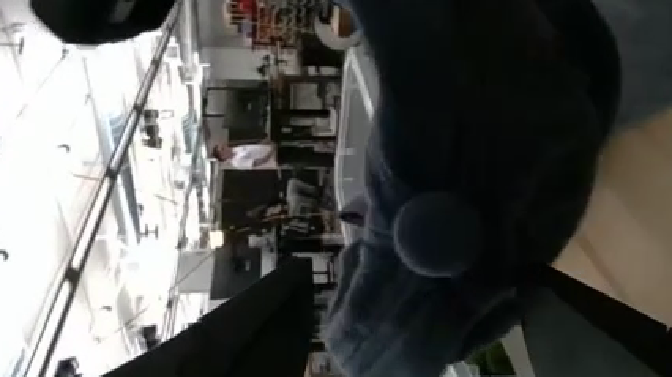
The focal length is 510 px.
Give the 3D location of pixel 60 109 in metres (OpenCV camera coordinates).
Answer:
(-2.465, -0.708, 4.808)

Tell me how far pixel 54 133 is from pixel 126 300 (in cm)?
164.9

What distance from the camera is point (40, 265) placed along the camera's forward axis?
166.91 inches

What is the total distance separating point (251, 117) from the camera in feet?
17.404

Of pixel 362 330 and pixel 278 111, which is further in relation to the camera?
pixel 278 111

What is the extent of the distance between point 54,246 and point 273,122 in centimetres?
224.0

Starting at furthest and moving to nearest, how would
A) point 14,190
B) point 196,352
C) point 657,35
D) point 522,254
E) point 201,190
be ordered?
point 201,190, point 14,190, point 657,35, point 522,254, point 196,352

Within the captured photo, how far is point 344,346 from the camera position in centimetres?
11.6

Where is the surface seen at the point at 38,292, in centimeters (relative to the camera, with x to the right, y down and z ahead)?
(-232.4, 82.1, 417.9)

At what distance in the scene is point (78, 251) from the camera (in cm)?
452.9

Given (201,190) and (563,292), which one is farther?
(201,190)

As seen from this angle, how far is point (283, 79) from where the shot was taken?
5365mm

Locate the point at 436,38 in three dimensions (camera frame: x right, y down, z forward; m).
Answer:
(0.020, -0.029, 0.099)

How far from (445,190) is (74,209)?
527.6 centimetres

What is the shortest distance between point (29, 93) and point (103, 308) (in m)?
2.014

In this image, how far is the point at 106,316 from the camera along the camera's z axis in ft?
16.182

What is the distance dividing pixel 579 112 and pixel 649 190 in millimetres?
255

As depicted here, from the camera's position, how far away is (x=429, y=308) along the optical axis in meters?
0.107

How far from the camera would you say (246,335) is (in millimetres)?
70

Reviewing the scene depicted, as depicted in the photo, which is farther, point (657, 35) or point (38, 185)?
point (38, 185)

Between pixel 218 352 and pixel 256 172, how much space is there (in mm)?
5095

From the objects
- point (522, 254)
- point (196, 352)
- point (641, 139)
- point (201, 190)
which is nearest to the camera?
point (196, 352)

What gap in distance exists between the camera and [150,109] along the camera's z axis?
524.5 centimetres
